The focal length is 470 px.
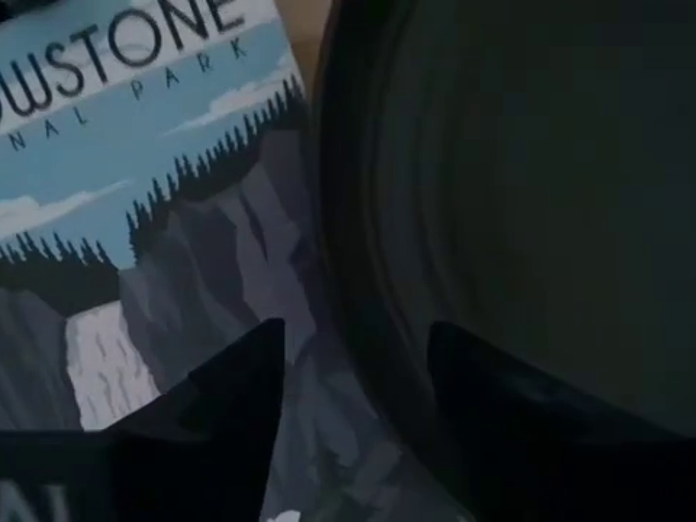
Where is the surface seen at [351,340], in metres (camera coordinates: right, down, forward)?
(0.001, 0.023, 0.137)

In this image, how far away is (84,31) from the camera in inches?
4.83

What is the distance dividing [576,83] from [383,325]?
8.9cm

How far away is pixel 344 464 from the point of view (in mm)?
143

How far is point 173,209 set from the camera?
13.1 centimetres

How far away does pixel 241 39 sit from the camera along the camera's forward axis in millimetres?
125

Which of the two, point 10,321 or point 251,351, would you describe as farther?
point 10,321

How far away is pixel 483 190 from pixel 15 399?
15.6cm

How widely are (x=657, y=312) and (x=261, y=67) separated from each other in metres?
0.139

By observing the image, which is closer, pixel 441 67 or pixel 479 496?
pixel 479 496

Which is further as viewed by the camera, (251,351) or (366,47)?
(366,47)

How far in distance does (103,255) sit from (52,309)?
2.3 centimetres

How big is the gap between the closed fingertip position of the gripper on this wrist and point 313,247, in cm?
3.7

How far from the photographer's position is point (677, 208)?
0.146m

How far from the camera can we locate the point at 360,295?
5.41 inches

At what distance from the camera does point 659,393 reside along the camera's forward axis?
15.0cm

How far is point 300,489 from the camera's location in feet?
0.474

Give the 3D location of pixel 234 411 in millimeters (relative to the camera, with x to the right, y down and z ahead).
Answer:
(-16, 21, 63)

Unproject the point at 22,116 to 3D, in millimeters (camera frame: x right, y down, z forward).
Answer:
(-91, -40, 125)

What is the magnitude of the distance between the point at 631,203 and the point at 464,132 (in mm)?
55

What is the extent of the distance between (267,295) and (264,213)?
0.023m

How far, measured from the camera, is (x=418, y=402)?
0.458 ft

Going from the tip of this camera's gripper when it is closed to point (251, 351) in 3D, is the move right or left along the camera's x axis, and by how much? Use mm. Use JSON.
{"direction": "left", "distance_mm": 21}

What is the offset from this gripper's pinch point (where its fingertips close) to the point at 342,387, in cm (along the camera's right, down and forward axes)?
(-0.5, 1.8, 3.1)

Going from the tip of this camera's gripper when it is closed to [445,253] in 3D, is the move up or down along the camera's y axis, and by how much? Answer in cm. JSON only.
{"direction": "up", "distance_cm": 2.3}
